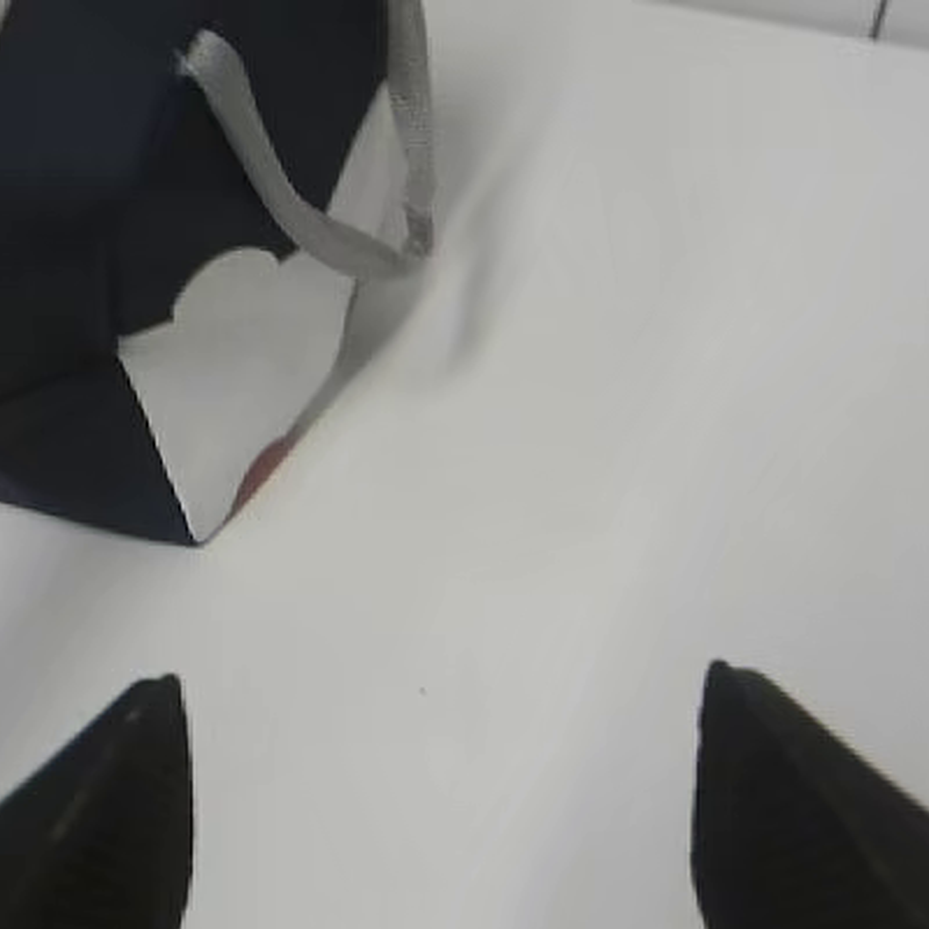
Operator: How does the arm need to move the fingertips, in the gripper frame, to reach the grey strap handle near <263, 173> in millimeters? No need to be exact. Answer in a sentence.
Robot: Move the gripper 47 mm to the left, 26 mm up and 252 mm forward.
